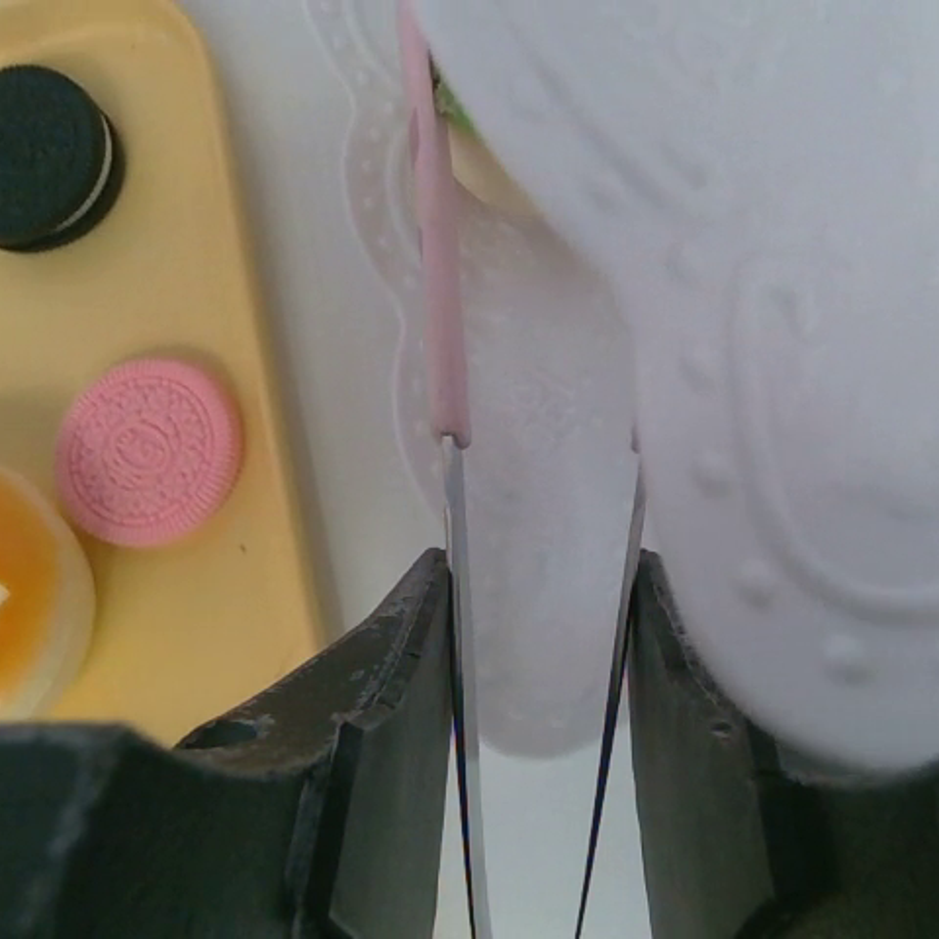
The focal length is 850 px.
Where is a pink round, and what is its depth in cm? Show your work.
Position in the image: (147, 464)
Endpoints: (55, 453), (241, 453)
Size in the image = 241 - 55 = 186 px
Physical size ≈ 4.4 cm
Depth = focal length × physical size / size in the image = 850 × 4.4 / 186 = 20.1 cm
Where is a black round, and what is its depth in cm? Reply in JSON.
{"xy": [20, 147], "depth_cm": 20.7}
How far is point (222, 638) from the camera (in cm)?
19.2
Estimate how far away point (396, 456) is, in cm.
19.7
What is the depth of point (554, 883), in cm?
17.8
